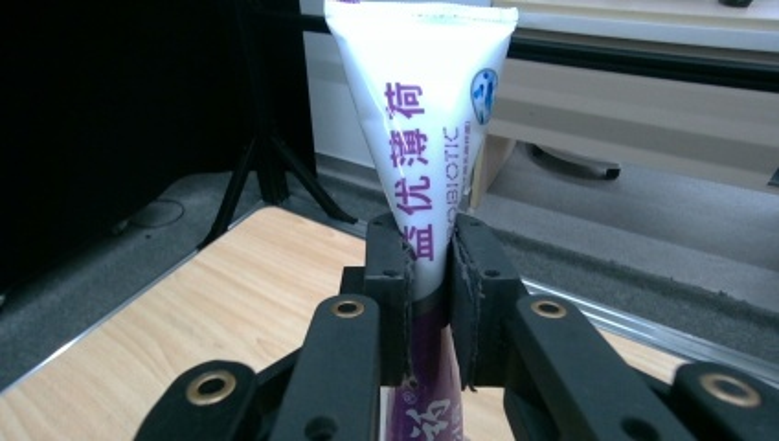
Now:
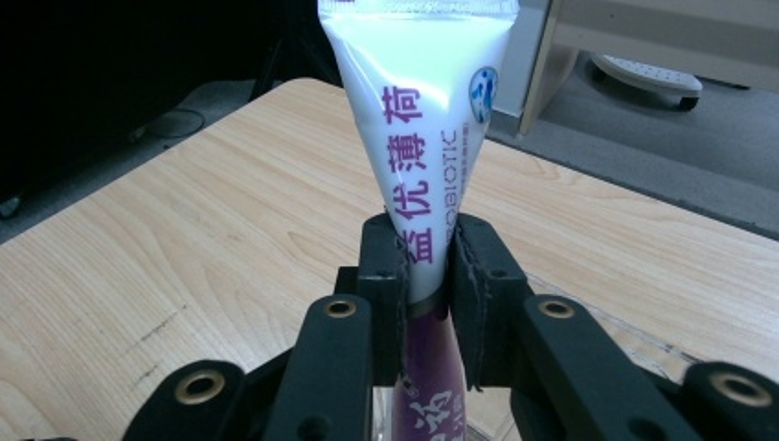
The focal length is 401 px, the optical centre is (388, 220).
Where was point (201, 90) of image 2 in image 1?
[181, 181]
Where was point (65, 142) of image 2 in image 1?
[53, 240]
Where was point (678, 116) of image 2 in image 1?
[606, 184]
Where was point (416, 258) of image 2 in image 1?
moved
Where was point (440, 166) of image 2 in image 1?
moved
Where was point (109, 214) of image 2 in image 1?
[125, 332]
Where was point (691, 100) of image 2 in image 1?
[614, 171]
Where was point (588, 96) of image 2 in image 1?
[529, 170]
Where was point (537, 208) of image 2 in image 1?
hidden
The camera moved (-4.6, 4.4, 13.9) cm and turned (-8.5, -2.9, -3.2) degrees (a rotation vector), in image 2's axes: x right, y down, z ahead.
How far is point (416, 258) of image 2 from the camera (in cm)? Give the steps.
Same point in image 1: it moved, so can't triangulate
Estimated depth ≈ 9.0 cm
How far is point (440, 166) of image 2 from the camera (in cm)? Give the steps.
Same point in image 1: it moved, so can't triangulate
Estimated depth ≈ 8.3 cm
